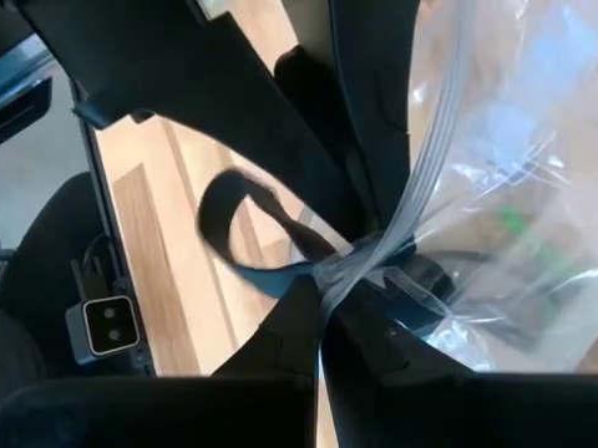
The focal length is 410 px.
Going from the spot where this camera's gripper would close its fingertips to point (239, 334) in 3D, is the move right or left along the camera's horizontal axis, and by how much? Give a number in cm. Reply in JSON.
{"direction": "left", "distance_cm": 5.0}

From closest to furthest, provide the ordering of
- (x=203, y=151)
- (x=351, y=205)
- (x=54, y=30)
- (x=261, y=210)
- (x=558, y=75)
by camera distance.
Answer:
1. (x=54, y=30)
2. (x=351, y=205)
3. (x=558, y=75)
4. (x=261, y=210)
5. (x=203, y=151)

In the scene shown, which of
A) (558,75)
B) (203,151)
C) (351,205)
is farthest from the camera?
(203,151)

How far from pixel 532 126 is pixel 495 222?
5.1cm

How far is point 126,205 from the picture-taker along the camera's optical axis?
35.9cm

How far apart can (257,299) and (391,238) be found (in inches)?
8.07

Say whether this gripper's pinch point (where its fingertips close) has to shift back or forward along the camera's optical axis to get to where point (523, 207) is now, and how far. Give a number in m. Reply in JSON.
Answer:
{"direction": "forward", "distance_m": 0.101}

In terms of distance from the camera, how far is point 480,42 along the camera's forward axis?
0.218 m

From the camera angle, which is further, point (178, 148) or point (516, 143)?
point (178, 148)

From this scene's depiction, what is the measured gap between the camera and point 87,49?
0.199 feet

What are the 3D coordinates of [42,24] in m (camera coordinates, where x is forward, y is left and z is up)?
(0.060, 0.039, 0.031)

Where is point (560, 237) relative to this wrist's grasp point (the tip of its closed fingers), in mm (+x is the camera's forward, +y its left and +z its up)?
(95, -123, 12)

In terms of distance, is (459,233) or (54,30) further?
(459,233)

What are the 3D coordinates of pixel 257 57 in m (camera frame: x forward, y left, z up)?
(0.068, 0.007, 0.028)

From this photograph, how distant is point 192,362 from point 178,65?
0.300m

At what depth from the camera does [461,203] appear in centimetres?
22.2

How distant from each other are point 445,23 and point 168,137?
0.221m

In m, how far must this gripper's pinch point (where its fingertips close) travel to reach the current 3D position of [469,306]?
0.141

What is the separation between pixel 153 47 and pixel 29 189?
2134 mm

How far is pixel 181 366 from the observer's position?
0.327 meters

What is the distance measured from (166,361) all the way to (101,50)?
0.319 meters

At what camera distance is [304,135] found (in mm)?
81

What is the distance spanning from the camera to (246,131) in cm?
7.5

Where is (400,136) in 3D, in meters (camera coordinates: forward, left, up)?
(0.088, -0.022, 0.019)

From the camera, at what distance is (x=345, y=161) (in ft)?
0.293

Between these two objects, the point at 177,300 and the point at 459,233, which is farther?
the point at 177,300

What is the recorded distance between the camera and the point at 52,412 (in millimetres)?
35
